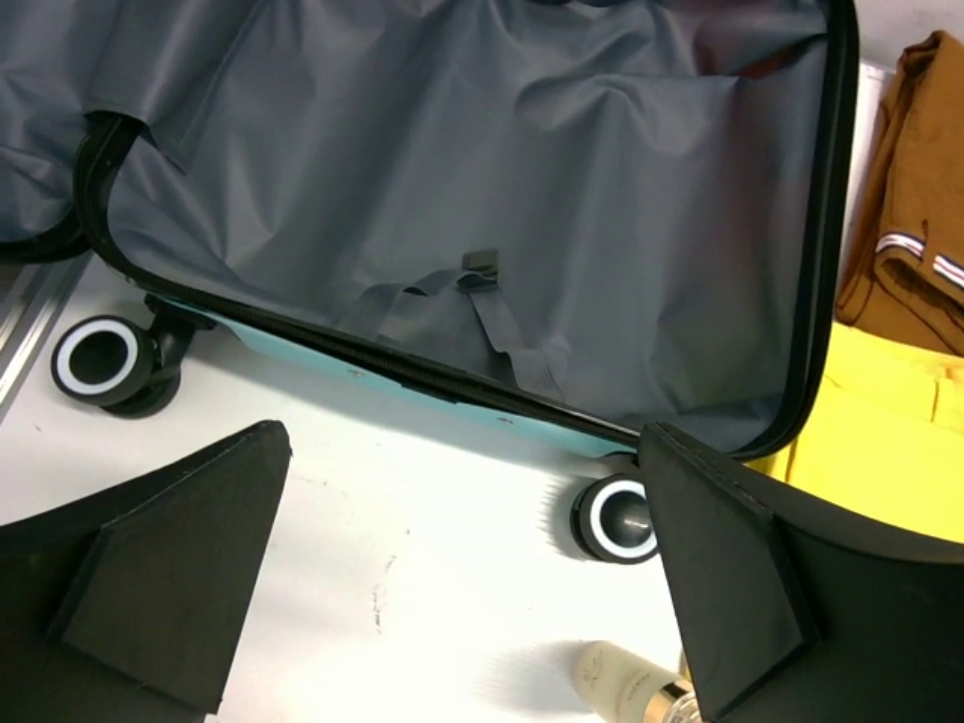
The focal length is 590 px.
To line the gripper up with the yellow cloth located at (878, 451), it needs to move 27.4 cm to the right.
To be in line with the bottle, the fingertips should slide 7.6 cm to the right.
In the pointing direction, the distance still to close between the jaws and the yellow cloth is 12.7 cm.
